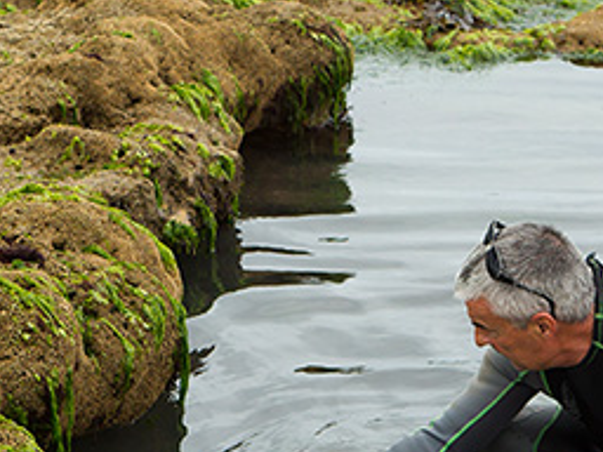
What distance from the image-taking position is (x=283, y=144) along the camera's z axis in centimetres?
1041

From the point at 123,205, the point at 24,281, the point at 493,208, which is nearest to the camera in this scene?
the point at 24,281

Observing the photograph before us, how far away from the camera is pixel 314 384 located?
6.75 m

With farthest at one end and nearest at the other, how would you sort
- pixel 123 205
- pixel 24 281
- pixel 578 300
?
1. pixel 123 205
2. pixel 24 281
3. pixel 578 300

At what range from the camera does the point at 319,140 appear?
10.5 meters

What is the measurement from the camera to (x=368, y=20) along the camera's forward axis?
1302 centimetres

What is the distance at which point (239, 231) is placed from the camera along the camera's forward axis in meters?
8.74

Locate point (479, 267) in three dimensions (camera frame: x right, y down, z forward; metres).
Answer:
(0.60, 0.14, 4.77)

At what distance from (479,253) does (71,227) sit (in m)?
2.38

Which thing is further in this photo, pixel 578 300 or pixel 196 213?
pixel 196 213

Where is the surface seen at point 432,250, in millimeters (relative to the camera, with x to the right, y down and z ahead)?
(768, 145, 8377)

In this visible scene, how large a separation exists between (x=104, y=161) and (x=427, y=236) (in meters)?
2.06

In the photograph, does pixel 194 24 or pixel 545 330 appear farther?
pixel 194 24

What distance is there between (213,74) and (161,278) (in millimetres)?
3051

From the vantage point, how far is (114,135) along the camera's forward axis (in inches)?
312

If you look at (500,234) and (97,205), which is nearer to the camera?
(500,234)

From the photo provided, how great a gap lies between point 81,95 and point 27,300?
2722 millimetres

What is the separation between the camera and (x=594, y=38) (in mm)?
12646

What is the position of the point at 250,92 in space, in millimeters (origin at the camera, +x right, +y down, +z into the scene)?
(-348, -916, 9940)

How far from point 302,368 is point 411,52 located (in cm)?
609

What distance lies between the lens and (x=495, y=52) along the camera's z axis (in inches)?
492

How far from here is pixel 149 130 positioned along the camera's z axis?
8.23 metres

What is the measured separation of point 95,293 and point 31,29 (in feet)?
11.8
